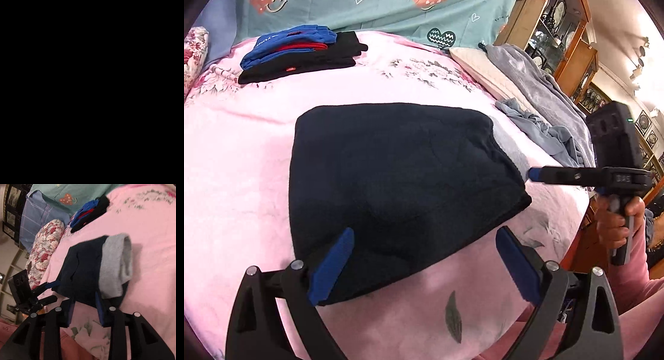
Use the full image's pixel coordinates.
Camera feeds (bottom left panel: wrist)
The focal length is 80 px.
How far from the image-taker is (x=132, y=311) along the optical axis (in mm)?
103

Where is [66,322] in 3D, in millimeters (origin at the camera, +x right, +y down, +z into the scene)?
(-20, 48, 66)

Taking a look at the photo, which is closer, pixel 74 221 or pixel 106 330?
pixel 106 330

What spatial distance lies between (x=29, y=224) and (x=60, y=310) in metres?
1.33

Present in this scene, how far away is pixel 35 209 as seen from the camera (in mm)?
599

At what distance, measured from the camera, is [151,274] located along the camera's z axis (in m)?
0.11

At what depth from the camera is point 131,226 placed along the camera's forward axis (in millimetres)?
198

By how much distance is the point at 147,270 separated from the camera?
0.394 ft

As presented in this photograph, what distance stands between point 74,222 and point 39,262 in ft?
1.35

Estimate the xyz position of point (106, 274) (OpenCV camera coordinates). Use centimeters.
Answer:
(2.5, 0.3, 11.0)

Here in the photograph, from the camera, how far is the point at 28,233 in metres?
1.04

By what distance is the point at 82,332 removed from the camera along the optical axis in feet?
0.43

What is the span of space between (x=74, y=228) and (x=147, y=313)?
555 millimetres

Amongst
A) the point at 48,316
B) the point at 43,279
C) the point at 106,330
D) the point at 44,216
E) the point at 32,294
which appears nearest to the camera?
the point at 48,316

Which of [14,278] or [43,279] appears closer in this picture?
[14,278]

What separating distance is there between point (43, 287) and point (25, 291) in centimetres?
6.3

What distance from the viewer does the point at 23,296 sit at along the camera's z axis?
0.18 meters
